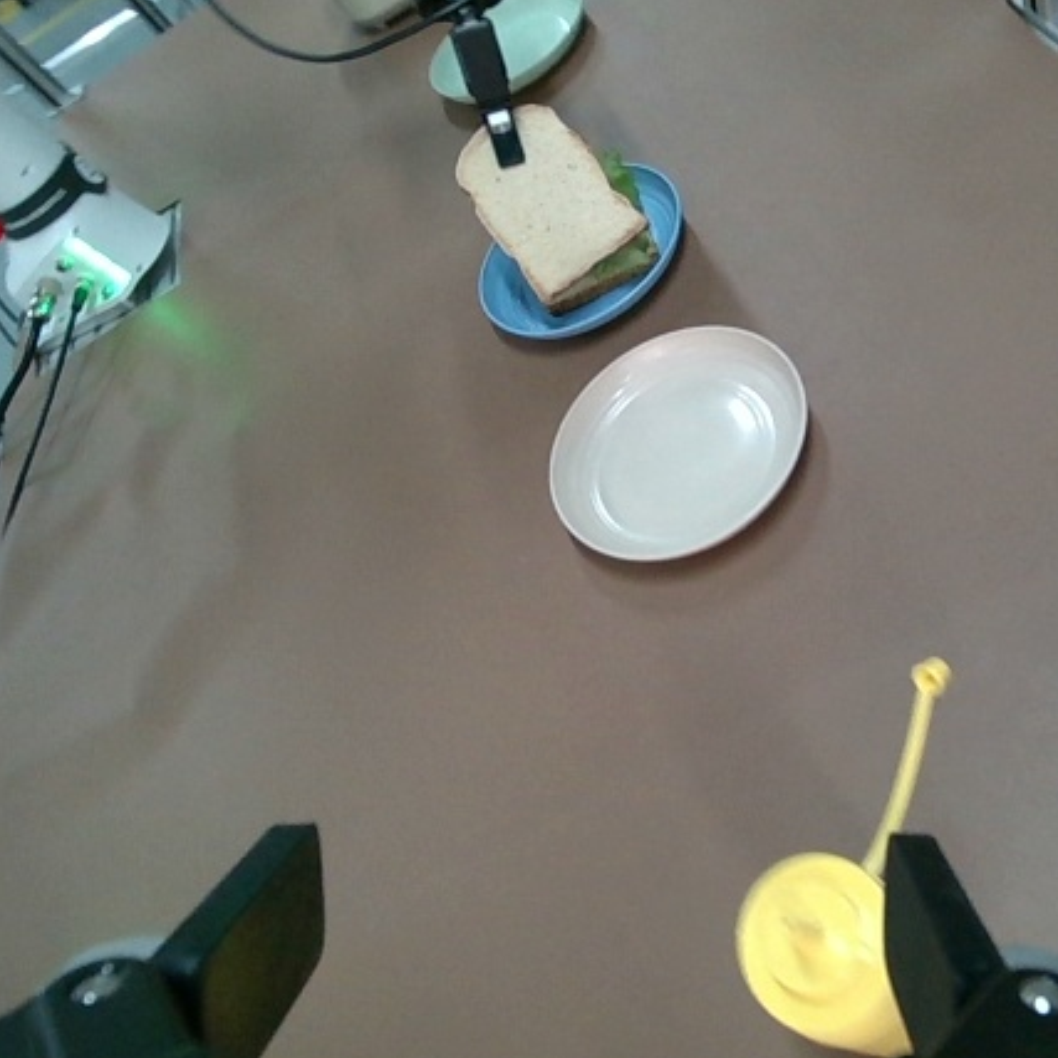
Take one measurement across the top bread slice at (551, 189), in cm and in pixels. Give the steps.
Actual span ≈ 10.4 cm
Edges: (493, 236), (592, 157)
Apparent span = √((592 − 493)² + (236 − 157)²) = 127 px
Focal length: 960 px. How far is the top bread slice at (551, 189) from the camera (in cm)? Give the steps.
Distance = focal length × actual span / apparent span = 960 × 10.4 / 127 = 78.6 cm
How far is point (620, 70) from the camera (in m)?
1.01
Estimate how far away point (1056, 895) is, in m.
0.47
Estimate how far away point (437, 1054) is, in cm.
55.2
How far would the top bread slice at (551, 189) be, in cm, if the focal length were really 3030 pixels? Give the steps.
Distance = focal length × actual span / apparent span = 3030 × 10.4 / 127 = 248.1 cm
